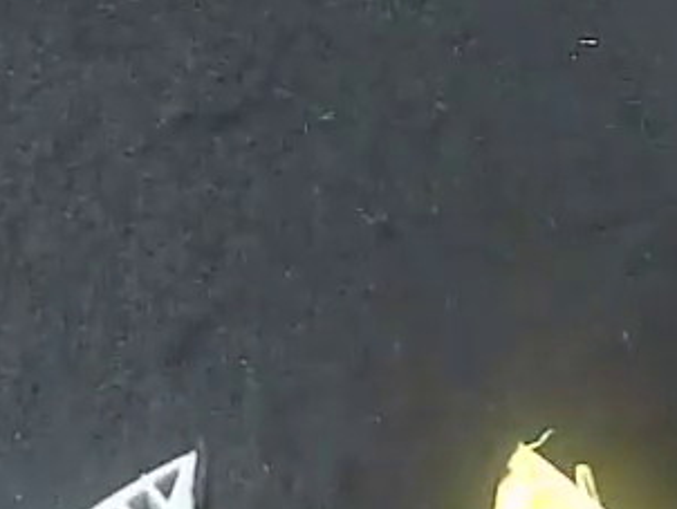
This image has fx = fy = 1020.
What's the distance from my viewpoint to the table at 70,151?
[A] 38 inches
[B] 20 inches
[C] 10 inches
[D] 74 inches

C

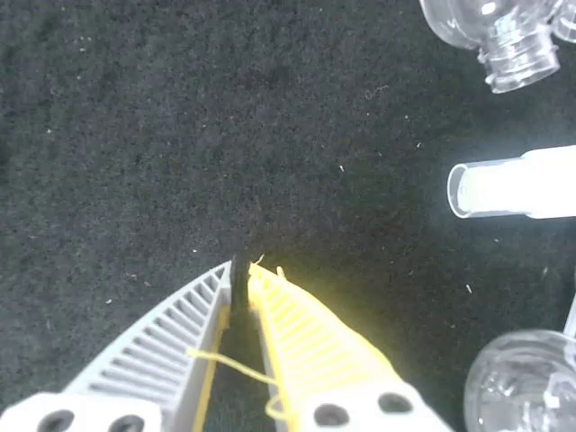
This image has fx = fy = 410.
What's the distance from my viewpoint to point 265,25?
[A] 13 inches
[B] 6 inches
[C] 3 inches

B

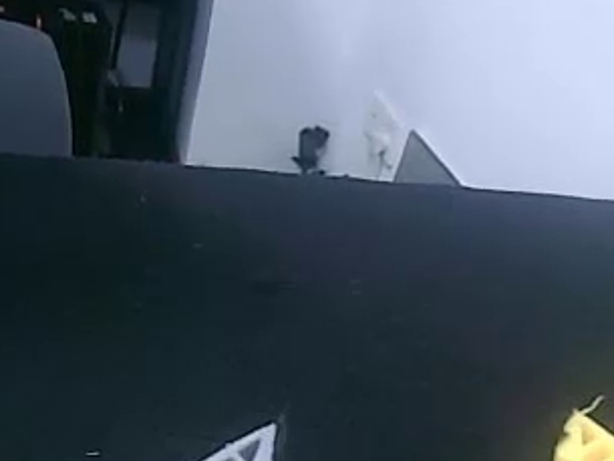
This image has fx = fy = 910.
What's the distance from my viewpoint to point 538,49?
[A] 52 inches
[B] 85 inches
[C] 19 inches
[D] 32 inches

A

